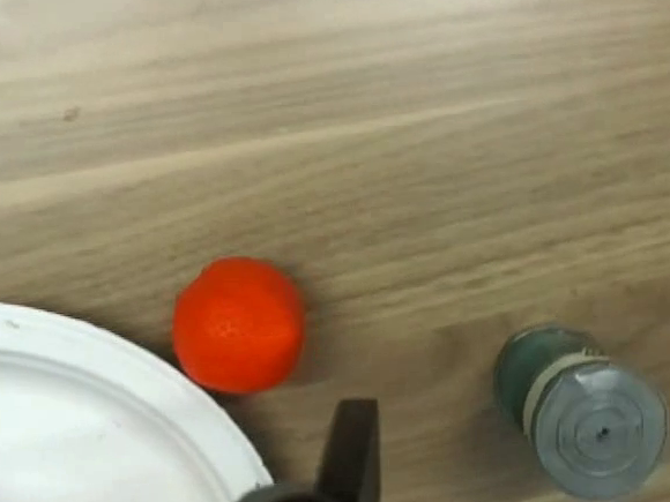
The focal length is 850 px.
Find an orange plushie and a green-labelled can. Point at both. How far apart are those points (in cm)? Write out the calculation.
Orange plushie: pixel (242, 312), depth ~ 26.7 cm
Green-labelled can: pixel (580, 404), depth ~ 26.4 cm
Offset in the image plane ~ 11.0 cm
Depth offset = 26.7 - 26.4 = 0.3 cm
Straight-line distance = sqrt(offset in the image plane**2 + depth offset**2) = sqrt(11.0**2 + 0.3**2) = 11.0 cm
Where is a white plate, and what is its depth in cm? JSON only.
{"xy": [67, 439], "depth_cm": 30.7}
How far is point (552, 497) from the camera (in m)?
0.340
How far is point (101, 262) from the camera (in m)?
0.299
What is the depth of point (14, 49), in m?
0.282
